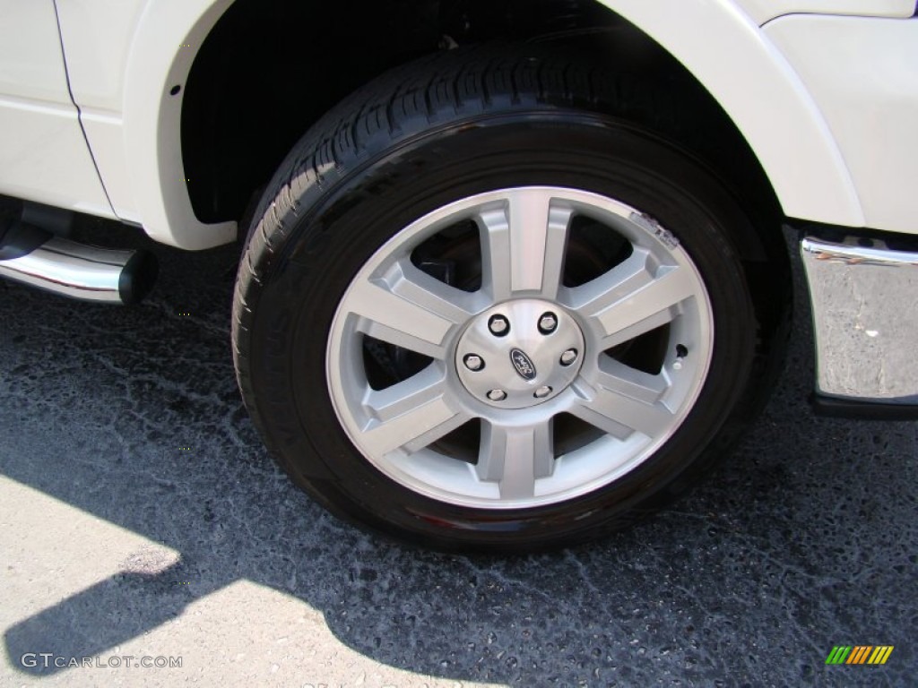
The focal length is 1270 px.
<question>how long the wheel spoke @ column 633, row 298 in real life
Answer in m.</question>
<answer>0.16m</answer>
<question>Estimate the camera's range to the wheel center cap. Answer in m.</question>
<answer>1.79m</answer>
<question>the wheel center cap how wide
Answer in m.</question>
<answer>0.19m</answer>
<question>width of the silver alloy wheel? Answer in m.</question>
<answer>0.55m</answer>
